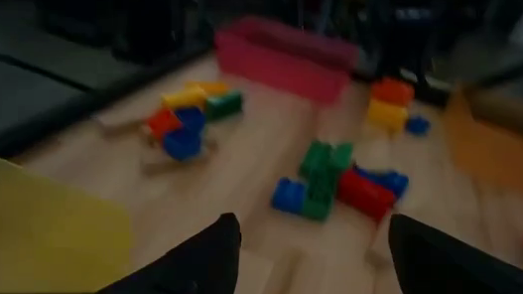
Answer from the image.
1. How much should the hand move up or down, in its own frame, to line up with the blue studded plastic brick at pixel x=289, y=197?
Down 3.3 in.
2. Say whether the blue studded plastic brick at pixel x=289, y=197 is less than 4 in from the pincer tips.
Nope.
